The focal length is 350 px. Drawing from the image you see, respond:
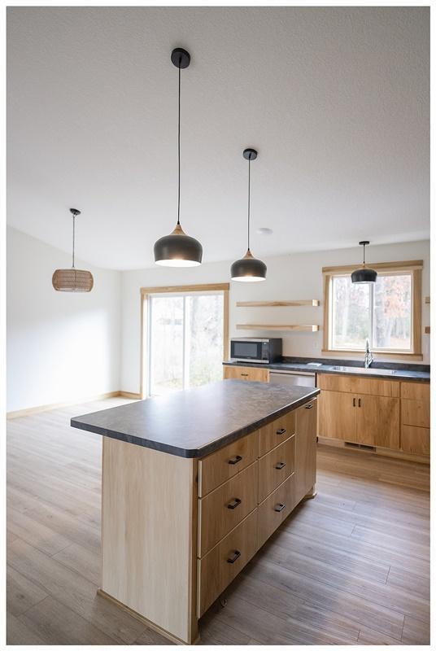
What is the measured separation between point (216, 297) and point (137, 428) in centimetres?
434

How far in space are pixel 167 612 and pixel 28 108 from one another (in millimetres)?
3422

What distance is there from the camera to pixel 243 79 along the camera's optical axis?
2170 mm

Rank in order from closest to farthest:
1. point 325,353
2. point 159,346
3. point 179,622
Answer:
point 179,622 < point 325,353 < point 159,346

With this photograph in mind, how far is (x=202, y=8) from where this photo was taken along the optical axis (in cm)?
177

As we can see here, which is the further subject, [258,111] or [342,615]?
[258,111]

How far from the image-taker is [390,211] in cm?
350

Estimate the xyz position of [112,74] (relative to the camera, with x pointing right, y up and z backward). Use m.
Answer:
(-0.67, 1.60, -2.25)

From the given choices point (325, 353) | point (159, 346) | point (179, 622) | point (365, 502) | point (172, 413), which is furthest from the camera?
point (159, 346)

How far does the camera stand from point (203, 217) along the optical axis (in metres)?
4.12

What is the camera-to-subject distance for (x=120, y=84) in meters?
2.32

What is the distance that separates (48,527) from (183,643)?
143 centimetres

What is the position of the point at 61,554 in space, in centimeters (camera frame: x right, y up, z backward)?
(-100, -146, -225)

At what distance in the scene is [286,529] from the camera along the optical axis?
254 cm

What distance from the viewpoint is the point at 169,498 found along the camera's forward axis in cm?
161

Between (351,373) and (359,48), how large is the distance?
3076mm

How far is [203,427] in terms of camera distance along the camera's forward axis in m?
1.81

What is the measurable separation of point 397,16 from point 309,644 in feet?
9.81

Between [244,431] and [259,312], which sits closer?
[244,431]

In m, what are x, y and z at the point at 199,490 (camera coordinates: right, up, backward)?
(-0.08, -0.74, -1.58)

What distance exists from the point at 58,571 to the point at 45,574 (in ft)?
0.21

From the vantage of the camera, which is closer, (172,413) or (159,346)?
(172,413)

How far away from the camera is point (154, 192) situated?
3.68m
